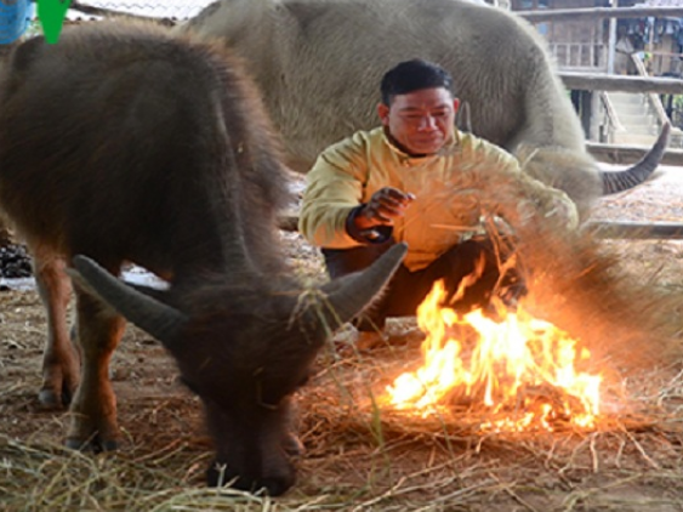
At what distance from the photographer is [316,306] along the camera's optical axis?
305cm

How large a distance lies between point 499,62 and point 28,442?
5.06 metres

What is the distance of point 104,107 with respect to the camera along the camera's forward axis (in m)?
4.08

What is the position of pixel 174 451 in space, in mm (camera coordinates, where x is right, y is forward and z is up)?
(-643, 3750, -753)

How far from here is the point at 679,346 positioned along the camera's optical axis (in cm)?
487

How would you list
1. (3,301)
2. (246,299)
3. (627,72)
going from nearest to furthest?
(246,299), (3,301), (627,72)

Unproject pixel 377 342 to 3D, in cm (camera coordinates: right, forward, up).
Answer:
(21, 570, -51)

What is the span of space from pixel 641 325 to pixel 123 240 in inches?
86.4

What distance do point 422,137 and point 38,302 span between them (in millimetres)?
3801

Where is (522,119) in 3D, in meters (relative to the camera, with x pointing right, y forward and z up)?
(1.38, 7.44, 1.04)

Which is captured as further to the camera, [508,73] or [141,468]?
[508,73]

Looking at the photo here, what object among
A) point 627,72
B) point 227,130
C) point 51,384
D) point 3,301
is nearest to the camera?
point 227,130

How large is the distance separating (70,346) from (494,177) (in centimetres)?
222

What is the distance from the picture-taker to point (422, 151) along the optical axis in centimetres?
439

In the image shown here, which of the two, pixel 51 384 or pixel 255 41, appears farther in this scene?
pixel 255 41

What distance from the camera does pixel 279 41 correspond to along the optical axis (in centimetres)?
820

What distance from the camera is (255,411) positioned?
3084 mm

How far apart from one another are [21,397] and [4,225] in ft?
14.2

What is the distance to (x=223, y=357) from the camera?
300 centimetres

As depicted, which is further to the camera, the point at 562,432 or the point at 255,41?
the point at 255,41

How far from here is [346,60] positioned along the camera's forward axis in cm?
799

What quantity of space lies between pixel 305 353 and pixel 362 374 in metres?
1.91

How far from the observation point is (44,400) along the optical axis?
181 inches
